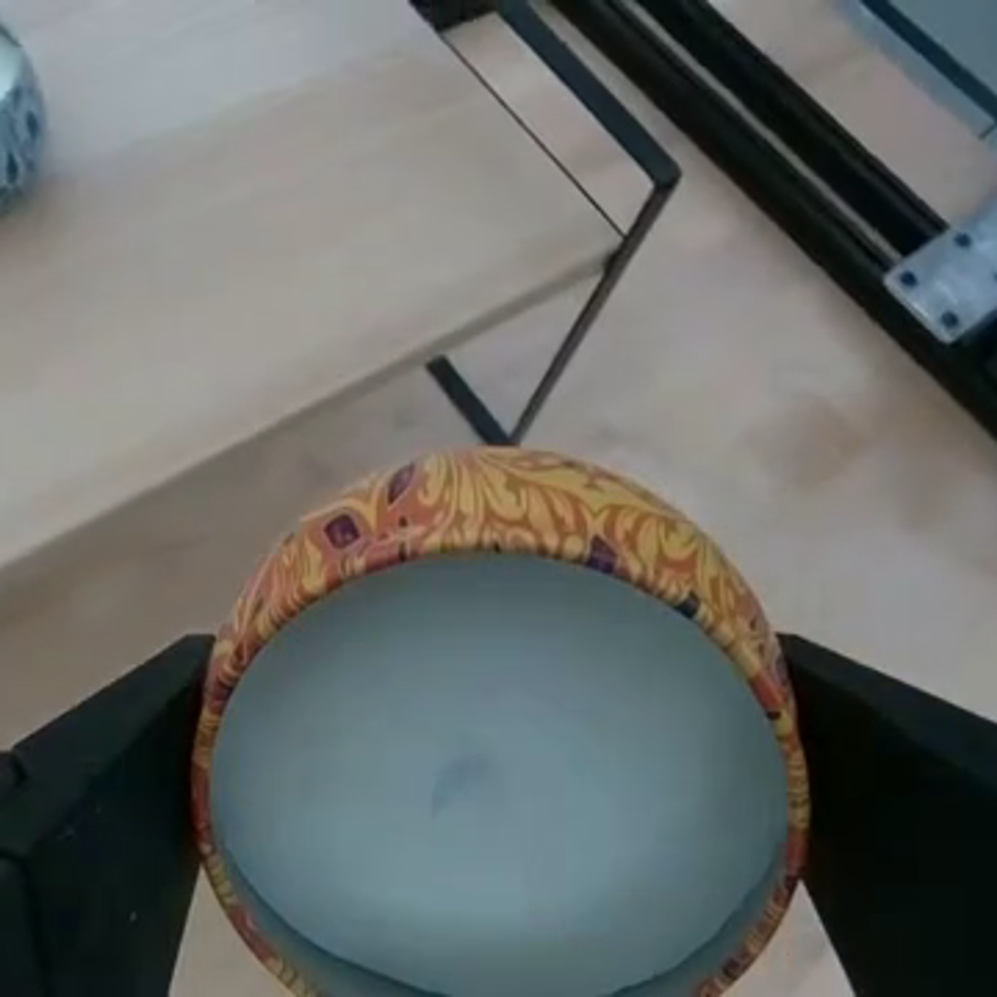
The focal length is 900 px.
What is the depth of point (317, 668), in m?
0.088
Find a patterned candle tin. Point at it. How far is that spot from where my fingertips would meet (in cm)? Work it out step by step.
Where the fingertips would meet: at (477, 664), depth ≈ 11.0 cm
Patterned candle tin: at (502, 652), depth ≈ 8.7 cm
Forward = object depth - fingertip depth = 8.7 - 11.0 = -2.3 cm
Right of the fingertips ≈ 0.0 cm
Down from the fingertips ≈ -0.5 cm
Straight-line distance = √(forward² + right² + down²) = √((-2.3)² + 0.0² + (-0.5)²) = 2.4 cm
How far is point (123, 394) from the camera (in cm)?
24.6
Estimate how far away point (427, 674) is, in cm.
8.8
